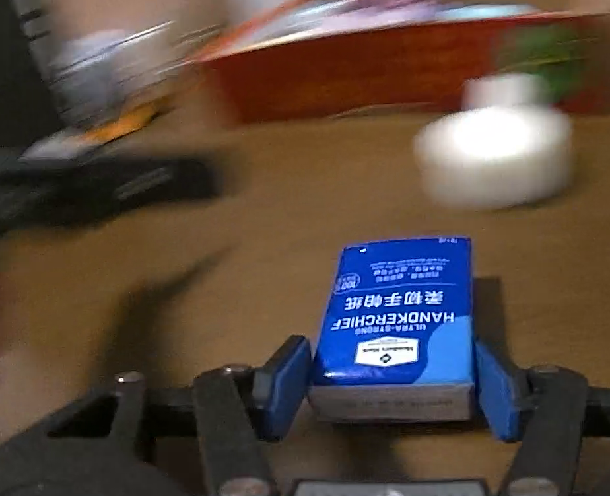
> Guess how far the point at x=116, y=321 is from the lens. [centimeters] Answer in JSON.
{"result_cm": 26.9}
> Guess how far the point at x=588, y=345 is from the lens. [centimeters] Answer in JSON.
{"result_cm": 15.8}
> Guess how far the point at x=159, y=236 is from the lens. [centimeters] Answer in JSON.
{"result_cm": 32.8}
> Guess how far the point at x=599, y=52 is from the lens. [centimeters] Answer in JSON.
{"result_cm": 24.2}
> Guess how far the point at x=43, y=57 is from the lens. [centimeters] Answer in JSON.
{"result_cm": 54.2}
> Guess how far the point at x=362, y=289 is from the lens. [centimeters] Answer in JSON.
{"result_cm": 16.2}
